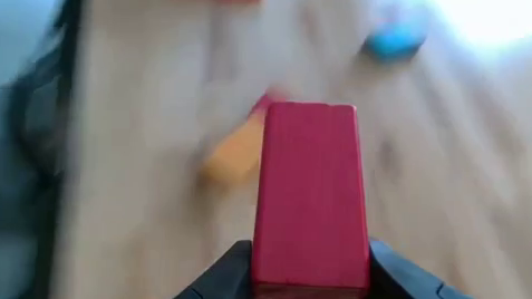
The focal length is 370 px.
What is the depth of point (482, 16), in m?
0.45
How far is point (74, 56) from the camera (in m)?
0.30
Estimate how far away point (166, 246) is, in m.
0.24
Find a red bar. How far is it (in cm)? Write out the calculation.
Position in the image: (310, 247)
Edges: (258, 209), (364, 209)
Span in the image = 364 - 258 = 106 px
Real span: about 2.7 cm
Distance from the camera = focal length * real span / span in the image = 370 * 2.7 / 106 = 9.4 cm
